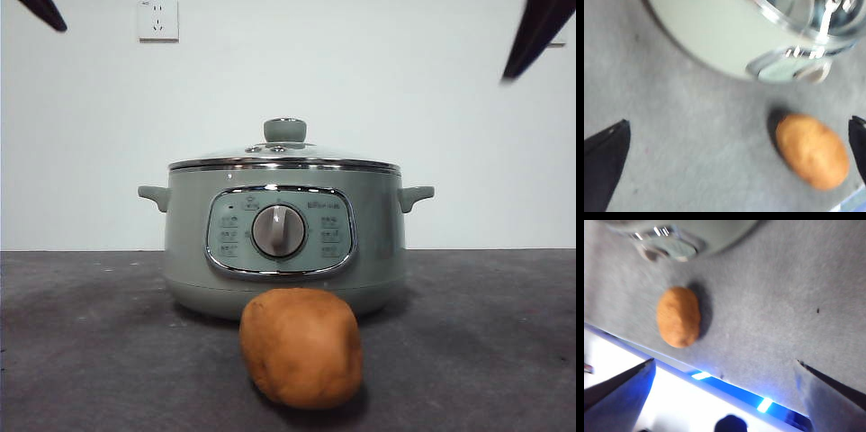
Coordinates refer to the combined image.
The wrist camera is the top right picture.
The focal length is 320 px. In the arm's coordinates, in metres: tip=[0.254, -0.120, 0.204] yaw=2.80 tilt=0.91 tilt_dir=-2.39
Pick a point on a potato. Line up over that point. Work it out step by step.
Potato: pixel (813, 151)
Spot straight below the gripper: (626, 174)
Error right in the picture ≈ 0.189 m
Error up in the picture ≈ 0.029 m
Picture right, in the arm's axes = (cos(yaw), sin(yaw)) = (cos(2.80), sin(2.80)) = (-0.942, 0.335)
Picture up, in the arm's axes = (-sin(yaw), cos(yaw)) = (-0.335, -0.942)
Move = error right × picture right + error up × picture up = 0.189 × (-0.942, 0.335) + 0.029 × (-0.335, -0.942) = (-0.188, 0.036) m
Goal = tip + move = (0.254, -0.120) + (-0.188, 0.036) = (0.066, -0.084) m
Length of the move = √((-0.188)² + 0.036²) = 0.191 m
Lined up already (within 0.02 m)? 0.191 ≥ 0.02, so no
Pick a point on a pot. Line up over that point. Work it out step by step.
Pot: pixel (714, 27)
Spot straight below the gripper: (626, 174)
Error right in the picture ≈ 0.036 m
Error up in the picture ≈ 0.113 m
Picture right, in the arm's axes = (cos(yaw), sin(yaw)) = (cos(2.80), sin(2.80)) = (-0.942, 0.335)
Picture up, in the arm's axes = (-sin(yaw), cos(yaw)) = (-0.335, -0.942)
Move = error right × picture right + error up × picture up = 0.036 × (-0.942, 0.335) + 0.113 × (-0.335, -0.942) = (-0.072, -0.094) m
Goal = tip + move = (0.254, -0.120) + (-0.072, -0.094) = (0.182, -0.214) m
Length of the move = √((-0.072)² + (-0.094)²) = 0.118 m
Lined up already (within 0.02 m)? 0.118 ≥ 0.02, so no
